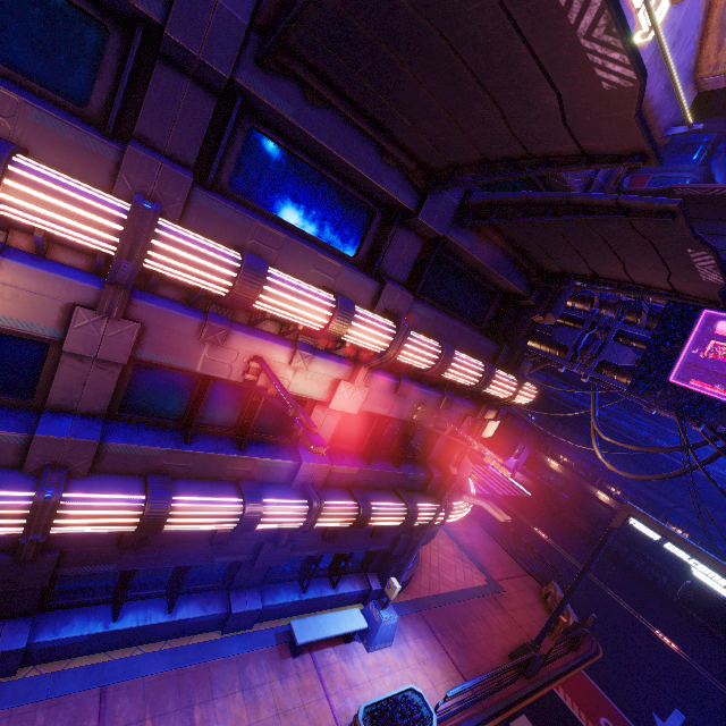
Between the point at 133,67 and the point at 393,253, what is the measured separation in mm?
5408

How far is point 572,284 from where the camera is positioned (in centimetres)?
1190

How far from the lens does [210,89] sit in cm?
565

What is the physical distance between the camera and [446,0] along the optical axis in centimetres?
364

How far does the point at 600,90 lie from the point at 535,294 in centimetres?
757

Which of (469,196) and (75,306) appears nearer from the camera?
(75,306)

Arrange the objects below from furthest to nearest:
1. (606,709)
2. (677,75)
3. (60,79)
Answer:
(606,709), (677,75), (60,79)

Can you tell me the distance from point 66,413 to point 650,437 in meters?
37.7

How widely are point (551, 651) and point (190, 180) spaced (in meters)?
20.2

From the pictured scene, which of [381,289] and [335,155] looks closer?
[335,155]

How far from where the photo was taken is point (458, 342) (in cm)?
1012

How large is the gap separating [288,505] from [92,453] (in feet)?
13.1

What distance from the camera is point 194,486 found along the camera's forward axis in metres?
7.48

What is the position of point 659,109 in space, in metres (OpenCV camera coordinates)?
(7.29, -6.23, 8.92)

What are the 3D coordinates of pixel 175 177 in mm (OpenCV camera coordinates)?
(-2814, -2780, 5441)

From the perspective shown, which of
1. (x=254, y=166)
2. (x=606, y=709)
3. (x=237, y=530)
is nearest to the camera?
(x=254, y=166)

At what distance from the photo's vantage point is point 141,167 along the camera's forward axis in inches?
205

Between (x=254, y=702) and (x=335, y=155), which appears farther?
(x=254, y=702)

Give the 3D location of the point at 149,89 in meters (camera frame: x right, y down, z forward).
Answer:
(-3.14, -4.03, 5.34)

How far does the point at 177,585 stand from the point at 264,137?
10354 mm

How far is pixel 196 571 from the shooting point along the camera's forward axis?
9.53 m

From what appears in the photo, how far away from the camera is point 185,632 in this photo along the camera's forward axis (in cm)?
920

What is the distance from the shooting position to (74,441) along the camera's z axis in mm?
6133
